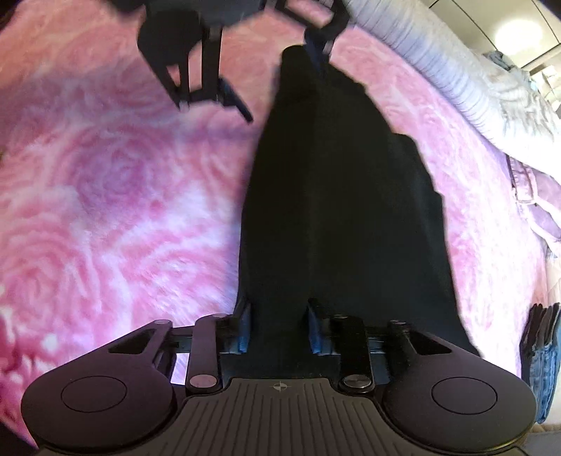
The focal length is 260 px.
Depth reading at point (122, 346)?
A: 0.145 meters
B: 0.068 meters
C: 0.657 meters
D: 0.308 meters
B: 0.068 meters
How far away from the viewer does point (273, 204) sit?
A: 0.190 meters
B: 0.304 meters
A: 0.190 meters
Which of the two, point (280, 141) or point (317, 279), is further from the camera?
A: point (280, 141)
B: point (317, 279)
A: point (280, 141)
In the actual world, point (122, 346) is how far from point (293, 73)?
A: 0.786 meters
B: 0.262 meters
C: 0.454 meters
B: 0.262 meters
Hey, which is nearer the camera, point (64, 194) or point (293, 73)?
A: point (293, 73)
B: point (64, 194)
B: point (64, 194)
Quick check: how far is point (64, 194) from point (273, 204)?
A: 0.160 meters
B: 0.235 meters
A: 0.160 meters
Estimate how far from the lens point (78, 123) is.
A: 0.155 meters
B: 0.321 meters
A: 0.155 meters
